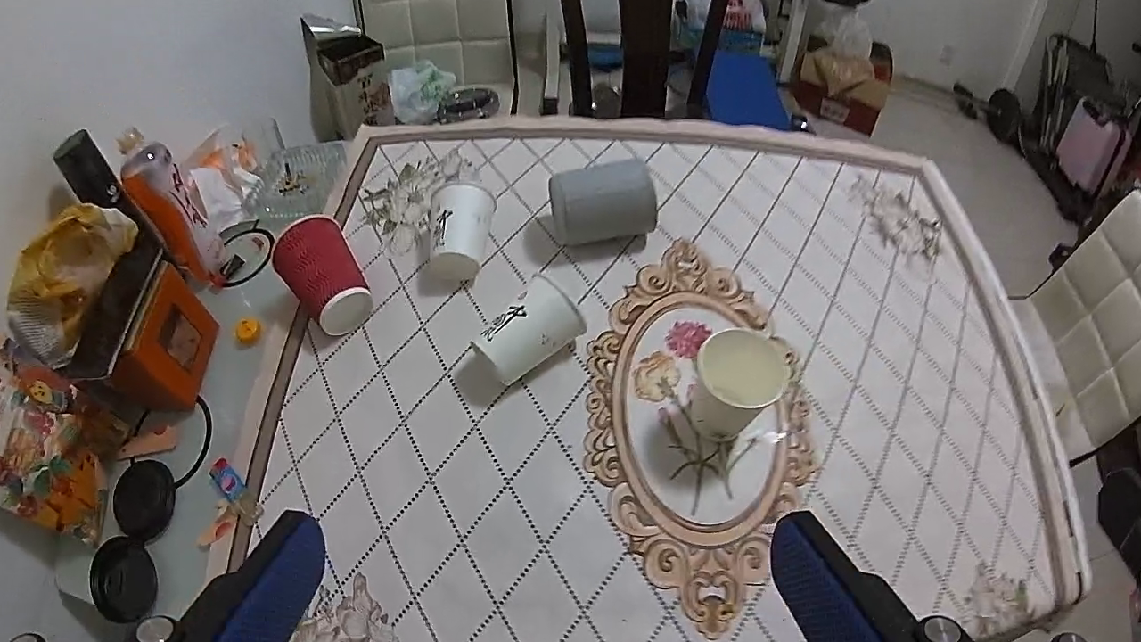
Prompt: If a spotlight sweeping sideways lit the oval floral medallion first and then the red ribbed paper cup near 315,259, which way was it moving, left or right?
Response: Left.

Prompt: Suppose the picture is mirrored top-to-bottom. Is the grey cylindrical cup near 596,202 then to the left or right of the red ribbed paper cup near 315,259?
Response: Right.

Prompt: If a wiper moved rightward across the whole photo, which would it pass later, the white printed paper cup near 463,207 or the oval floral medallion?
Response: The oval floral medallion.

